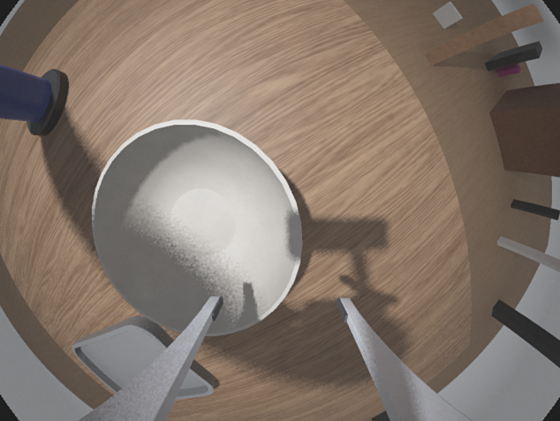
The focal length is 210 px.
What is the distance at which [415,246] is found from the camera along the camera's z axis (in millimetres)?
214

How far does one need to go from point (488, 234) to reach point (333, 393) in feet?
6.48

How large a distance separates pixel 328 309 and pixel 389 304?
0.09m

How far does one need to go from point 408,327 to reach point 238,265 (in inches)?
10.94

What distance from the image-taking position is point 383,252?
209 millimetres

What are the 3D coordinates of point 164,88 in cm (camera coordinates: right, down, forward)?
(-10.9, -11.6, 15.3)

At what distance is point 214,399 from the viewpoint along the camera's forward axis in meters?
0.24

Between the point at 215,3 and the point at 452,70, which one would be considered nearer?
the point at 215,3

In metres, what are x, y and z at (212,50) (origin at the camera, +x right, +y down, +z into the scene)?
(-0.064, -0.151, 0.150)

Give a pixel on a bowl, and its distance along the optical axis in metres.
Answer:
(196, 225), 0.178 metres

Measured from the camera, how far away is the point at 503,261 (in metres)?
1.31

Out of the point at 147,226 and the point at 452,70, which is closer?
the point at 147,226

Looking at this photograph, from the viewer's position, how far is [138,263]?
5.97 inches

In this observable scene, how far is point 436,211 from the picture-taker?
209 millimetres

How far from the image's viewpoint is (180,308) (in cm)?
15.4

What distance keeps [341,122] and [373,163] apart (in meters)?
0.05

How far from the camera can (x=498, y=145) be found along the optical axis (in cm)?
102.3

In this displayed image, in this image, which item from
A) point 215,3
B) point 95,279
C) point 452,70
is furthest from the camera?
point 452,70

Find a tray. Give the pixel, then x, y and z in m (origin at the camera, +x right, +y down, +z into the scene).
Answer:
(135, 355), at (-0.215, 0.216, 0.204)
